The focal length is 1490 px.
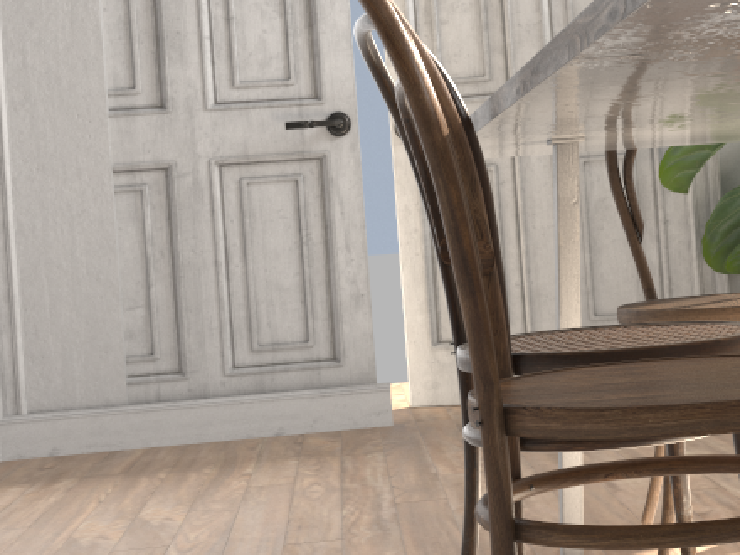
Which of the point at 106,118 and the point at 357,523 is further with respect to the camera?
the point at 106,118

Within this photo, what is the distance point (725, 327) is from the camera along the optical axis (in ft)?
7.01

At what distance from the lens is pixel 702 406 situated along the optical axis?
4.23ft

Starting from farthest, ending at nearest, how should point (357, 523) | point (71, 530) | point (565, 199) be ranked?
point (71, 530)
point (357, 523)
point (565, 199)

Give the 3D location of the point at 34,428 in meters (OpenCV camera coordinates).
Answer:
(-1.04, 0.47, 4.85)

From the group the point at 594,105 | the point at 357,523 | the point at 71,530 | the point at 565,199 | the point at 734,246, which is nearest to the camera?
the point at 594,105

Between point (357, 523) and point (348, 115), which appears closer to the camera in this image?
point (357, 523)

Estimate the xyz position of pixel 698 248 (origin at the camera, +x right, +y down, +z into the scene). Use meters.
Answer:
(1.09, -0.10, 4.89)

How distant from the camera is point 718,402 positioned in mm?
1288

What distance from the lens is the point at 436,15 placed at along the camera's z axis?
5216 mm

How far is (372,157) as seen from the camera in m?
46.2

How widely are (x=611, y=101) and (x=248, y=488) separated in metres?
2.39

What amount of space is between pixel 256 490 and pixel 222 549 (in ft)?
2.30

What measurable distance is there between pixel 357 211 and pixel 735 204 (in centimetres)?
123

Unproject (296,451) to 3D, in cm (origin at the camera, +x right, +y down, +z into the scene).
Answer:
(-21, 51, 447)

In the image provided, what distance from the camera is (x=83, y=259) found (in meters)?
4.86

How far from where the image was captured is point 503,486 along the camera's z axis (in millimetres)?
1395

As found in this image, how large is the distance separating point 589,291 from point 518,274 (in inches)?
10.3

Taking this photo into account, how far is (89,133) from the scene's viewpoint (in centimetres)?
485

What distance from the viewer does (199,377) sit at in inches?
193

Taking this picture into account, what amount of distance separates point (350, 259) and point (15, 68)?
121 centimetres

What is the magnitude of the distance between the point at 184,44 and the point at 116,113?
31 centimetres
